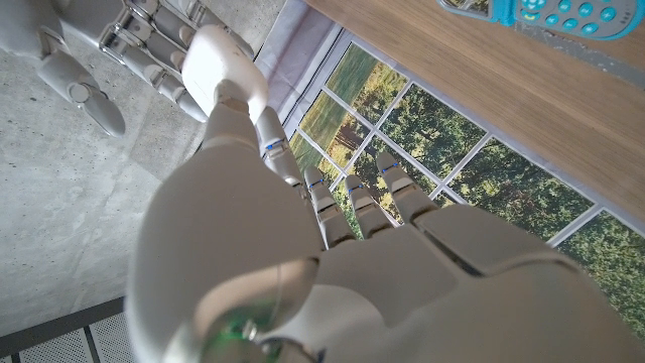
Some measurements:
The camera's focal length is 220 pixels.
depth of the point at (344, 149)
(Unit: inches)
Approximately 23.7in.
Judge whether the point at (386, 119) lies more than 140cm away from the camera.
No.
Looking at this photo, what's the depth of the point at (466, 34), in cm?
Approximately 29.6cm.
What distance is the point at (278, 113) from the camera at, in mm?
Approximately 702mm.
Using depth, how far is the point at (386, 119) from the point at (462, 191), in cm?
Approximately 22.4cm.
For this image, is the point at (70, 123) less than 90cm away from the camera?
Yes.
